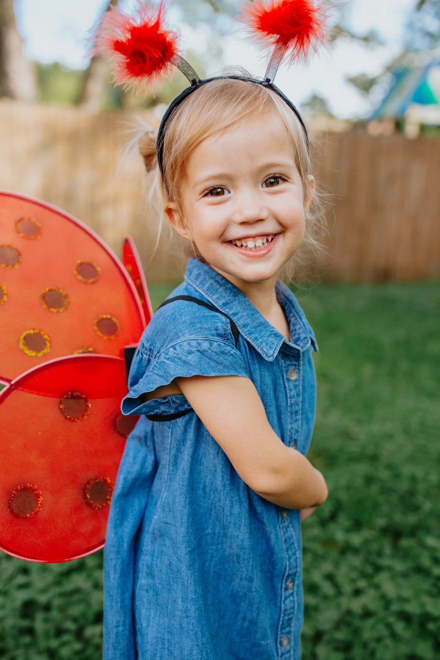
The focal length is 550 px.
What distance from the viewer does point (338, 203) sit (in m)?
7.73

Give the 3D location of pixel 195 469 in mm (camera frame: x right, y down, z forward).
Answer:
(-48, 277, 1087)

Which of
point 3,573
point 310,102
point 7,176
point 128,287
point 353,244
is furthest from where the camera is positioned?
point 310,102

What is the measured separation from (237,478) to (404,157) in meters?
7.79

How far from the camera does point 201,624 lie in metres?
1.09

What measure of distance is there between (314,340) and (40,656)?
1439 mm

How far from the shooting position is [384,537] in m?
2.46

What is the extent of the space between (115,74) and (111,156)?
230 inches

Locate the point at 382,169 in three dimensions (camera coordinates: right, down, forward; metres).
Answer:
(2.31, -2.28, 7.81)

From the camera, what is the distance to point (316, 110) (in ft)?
41.5

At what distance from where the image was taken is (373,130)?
12.8 meters

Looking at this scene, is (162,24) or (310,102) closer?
(162,24)

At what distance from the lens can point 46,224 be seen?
1.25 meters

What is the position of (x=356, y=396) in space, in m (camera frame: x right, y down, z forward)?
(0.97, 0.48, 3.92)

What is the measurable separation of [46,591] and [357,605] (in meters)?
1.20

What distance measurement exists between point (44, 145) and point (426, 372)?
4852mm

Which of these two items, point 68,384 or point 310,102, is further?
point 310,102

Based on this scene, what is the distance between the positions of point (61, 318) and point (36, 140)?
5.78 metres

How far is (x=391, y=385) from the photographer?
413 cm

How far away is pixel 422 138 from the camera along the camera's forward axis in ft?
25.9

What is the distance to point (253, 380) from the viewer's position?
111 centimetres

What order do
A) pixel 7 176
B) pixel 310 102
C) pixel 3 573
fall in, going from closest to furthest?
pixel 3 573
pixel 7 176
pixel 310 102

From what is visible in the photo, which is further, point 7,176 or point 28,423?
point 7,176
